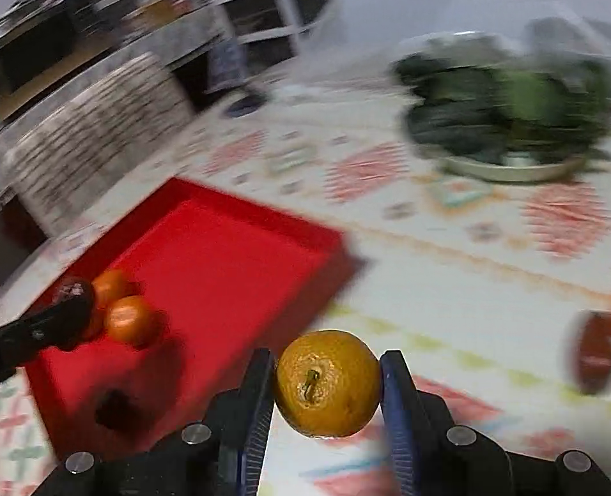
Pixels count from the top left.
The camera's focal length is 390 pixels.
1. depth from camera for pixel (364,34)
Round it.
Maybe 19 inches.
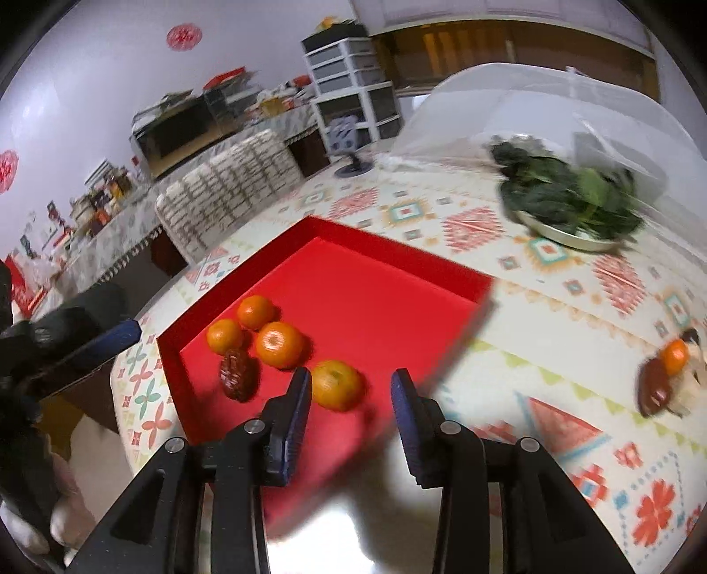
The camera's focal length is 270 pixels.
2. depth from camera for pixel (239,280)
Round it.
Maybe 11 inches.
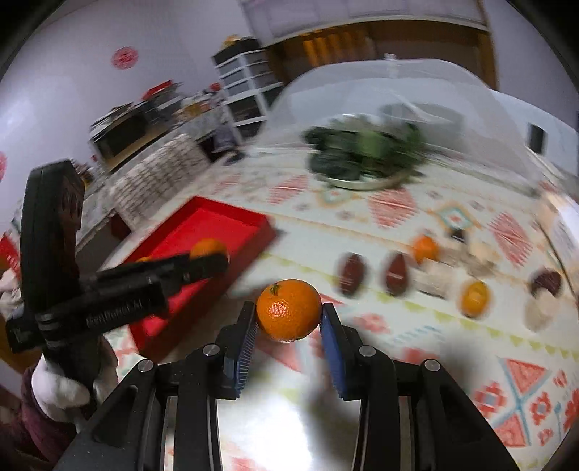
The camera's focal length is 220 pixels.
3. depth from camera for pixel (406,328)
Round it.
Maybe 7 inches.
